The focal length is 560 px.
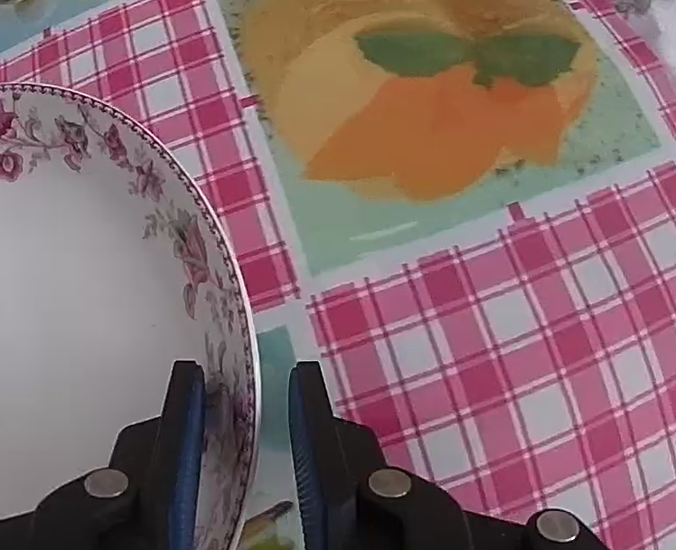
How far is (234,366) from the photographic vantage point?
0.388 feet

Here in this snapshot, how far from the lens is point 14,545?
0.212ft

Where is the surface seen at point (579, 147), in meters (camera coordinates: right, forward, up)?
(0.072, 0.149, 0.035)

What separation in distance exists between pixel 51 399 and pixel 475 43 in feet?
0.541

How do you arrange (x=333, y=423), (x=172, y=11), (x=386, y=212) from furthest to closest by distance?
(x=172, y=11), (x=386, y=212), (x=333, y=423)

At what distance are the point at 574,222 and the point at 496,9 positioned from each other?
3.00 inches

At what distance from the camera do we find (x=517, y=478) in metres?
0.125

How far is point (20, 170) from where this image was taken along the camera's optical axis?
0.485 feet

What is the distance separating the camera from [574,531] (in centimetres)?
7.2

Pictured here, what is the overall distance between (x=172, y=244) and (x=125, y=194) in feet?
0.068

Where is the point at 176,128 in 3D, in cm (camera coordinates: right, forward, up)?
(-4.9, 16.0, 4.5)

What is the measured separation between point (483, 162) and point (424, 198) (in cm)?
2.1

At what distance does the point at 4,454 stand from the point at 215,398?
70mm

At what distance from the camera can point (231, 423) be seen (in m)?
0.115

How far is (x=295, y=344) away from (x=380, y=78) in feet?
0.269

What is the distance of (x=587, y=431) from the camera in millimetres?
127

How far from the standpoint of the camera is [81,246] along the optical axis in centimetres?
14.4

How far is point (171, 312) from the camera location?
13.7 centimetres

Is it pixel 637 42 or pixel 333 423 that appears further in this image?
pixel 637 42

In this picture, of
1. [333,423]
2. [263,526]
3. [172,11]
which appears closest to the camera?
[333,423]

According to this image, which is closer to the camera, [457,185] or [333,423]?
[333,423]

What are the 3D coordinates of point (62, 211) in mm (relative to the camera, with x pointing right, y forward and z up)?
(-79, 146, 18)

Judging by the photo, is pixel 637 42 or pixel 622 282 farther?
pixel 637 42
